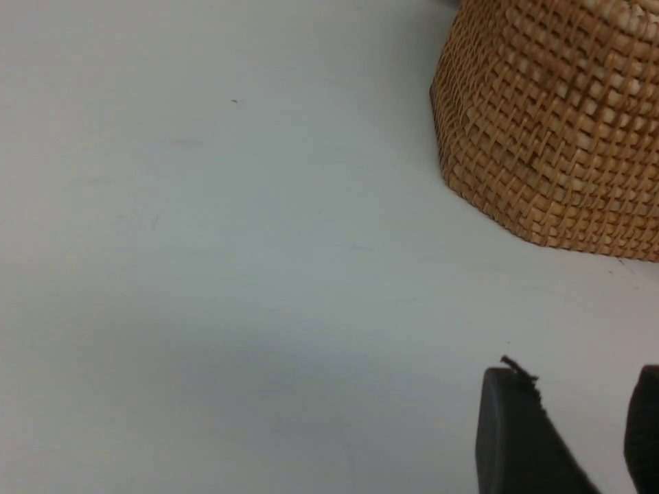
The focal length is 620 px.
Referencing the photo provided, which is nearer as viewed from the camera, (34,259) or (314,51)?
(34,259)

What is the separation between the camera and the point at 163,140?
0.320 m

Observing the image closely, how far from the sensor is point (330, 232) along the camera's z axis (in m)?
0.298

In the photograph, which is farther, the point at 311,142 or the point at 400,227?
the point at 311,142

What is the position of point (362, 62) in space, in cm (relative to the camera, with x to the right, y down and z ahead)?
(2.2, -12.5, 42.2)

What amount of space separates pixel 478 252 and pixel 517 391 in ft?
0.703

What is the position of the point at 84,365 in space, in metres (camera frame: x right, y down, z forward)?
(-0.087, 0.042, 0.223)

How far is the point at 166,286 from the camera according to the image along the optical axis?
0.836 feet

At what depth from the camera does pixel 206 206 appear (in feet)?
0.961

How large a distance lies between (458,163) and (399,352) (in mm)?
125

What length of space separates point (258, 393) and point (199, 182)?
0.120 meters

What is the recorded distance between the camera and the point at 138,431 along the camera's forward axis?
0.209 metres

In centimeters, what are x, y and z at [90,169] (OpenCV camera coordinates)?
(-11.2, -3.6, 29.4)

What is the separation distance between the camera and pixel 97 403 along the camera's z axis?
213 mm

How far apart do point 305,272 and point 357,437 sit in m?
0.080

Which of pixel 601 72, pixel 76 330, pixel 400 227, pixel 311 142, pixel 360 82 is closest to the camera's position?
pixel 76 330

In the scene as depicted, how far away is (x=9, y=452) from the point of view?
0.644ft

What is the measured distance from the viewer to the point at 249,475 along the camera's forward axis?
0.206 m

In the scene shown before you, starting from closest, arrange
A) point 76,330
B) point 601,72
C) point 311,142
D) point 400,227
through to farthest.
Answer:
point 76,330
point 601,72
point 400,227
point 311,142

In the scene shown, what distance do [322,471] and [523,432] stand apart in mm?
137

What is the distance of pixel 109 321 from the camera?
0.780ft

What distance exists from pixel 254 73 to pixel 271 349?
8.13 inches

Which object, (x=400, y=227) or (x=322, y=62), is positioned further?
(x=322, y=62)
